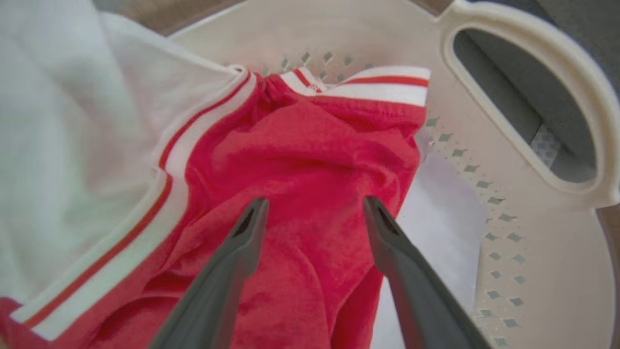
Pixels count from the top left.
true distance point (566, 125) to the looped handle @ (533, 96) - 1.8 in
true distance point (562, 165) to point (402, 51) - 13.1 in
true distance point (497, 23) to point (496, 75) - 9.4 in
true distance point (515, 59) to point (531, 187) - 7.4 in
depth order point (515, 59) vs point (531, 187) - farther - Point (515, 59)
